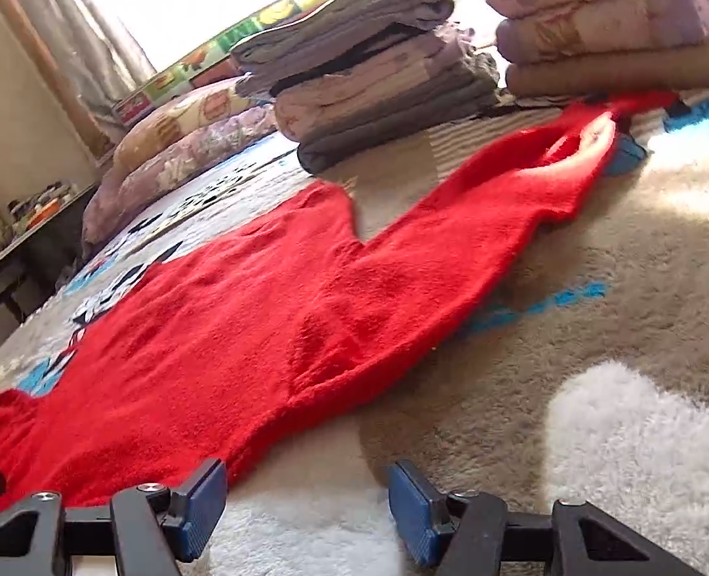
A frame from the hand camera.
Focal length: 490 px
**which is nearer, the surface at (90, 570) or the surface at (537, 69)
Return JSON.**
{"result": "surface at (90, 570)"}

**Which has the larger distance to the camera, the surface at (84, 548) or the surface at (337, 192)? Return JSON.**
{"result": "surface at (337, 192)"}

**Work out how far the surface at (698, 368) is from the camera's viewpoint. Answer in metres. Roughly is fine. Return JSON.**
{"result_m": 0.12}

**How far into the scene is the surface at (15, 36), counting from the camera? Answer in metres. Roughly is fine. Return JSON.**
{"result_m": 1.60}

**If I'm looking through this camera, how far away is the surface at (162, 33)? Answer in metres. Roughly is fine. Return JSON.**
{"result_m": 1.64}

